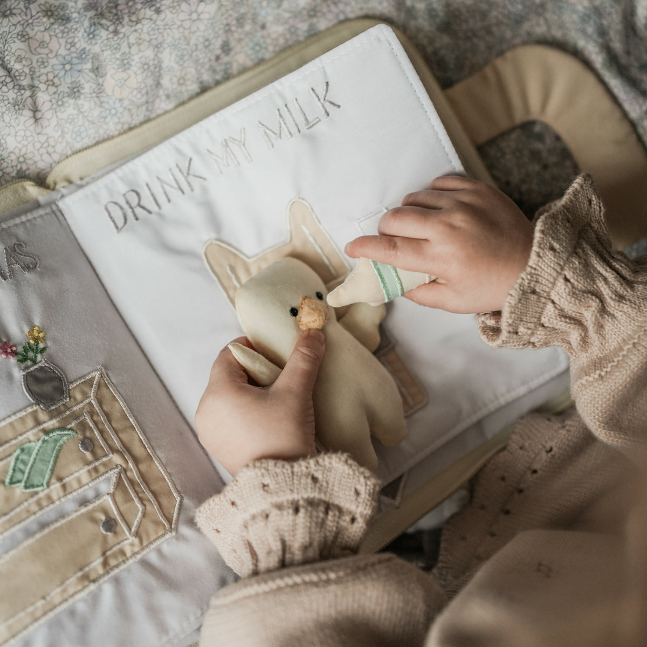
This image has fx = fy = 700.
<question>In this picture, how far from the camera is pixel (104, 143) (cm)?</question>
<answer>Pixel (104, 143) is at a depth of 42.7 cm.</answer>
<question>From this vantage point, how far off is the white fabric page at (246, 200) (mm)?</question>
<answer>Measured from the camera, the white fabric page at (246, 200) is 400 mm away.</answer>
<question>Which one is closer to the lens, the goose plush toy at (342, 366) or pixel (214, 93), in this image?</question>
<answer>Between pixel (214, 93) and the goose plush toy at (342, 366), the nearer to the camera turns out to be the goose plush toy at (342, 366).</answer>
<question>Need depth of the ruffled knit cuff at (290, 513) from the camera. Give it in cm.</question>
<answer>From where the picture was taken, the ruffled knit cuff at (290, 513) is about 32.4 cm away.</answer>
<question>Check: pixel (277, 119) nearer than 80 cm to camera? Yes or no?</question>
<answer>Yes.</answer>
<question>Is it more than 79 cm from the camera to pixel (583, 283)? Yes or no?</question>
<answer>No.</answer>
